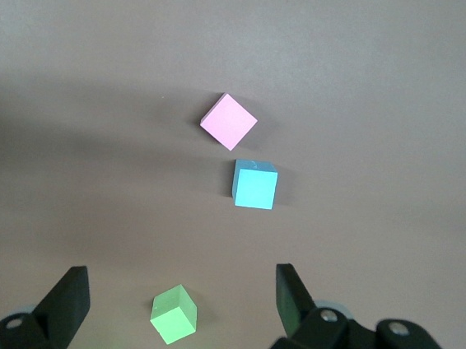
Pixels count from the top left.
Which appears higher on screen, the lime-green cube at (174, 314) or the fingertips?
the fingertips
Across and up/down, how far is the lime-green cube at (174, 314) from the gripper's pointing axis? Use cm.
left 3.8 cm and down 26.1 cm
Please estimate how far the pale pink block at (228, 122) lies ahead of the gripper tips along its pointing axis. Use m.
0.305 m
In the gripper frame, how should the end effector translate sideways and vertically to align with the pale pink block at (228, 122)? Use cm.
right 4.8 cm and up 6.9 cm
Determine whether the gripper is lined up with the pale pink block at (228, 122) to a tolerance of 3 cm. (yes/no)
no
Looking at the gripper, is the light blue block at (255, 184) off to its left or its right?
right
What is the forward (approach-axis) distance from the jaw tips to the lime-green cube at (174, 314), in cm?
35.5 cm
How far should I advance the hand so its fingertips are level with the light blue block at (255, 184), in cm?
32.0 cm
